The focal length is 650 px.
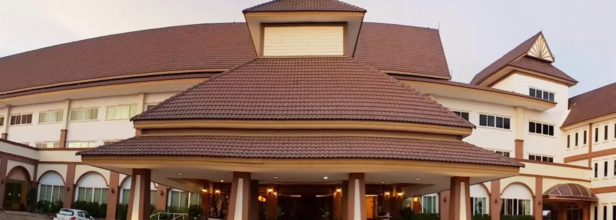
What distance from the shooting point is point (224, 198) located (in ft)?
93.4

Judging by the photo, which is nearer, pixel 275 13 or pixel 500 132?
pixel 275 13

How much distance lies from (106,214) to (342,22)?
22.9 m

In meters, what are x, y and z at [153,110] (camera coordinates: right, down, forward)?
(-5.02, 0.01, 21.93)

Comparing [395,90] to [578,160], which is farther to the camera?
[578,160]

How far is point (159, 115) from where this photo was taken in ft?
69.9

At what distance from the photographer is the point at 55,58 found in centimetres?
5164

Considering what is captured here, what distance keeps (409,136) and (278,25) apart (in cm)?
692

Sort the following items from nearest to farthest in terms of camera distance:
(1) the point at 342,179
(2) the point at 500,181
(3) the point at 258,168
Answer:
(3) the point at 258,168 < (1) the point at 342,179 < (2) the point at 500,181

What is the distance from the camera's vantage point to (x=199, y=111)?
2104 cm

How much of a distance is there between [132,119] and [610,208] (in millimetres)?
32436

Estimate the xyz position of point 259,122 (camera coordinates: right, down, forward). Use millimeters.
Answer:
(-1502, 396, 20475)

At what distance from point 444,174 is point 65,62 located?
37896mm

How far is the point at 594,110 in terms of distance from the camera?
43214 millimetres

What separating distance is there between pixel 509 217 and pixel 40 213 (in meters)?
28.3

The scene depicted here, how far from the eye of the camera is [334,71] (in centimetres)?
2318

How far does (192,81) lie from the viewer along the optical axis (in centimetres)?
3991

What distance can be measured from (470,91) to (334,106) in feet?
70.3

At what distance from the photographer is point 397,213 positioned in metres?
28.3

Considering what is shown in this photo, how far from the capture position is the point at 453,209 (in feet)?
67.9

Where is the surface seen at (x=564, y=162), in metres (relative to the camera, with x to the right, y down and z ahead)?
(18.21, 3.74, 45.12)

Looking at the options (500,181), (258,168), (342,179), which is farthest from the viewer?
(500,181)
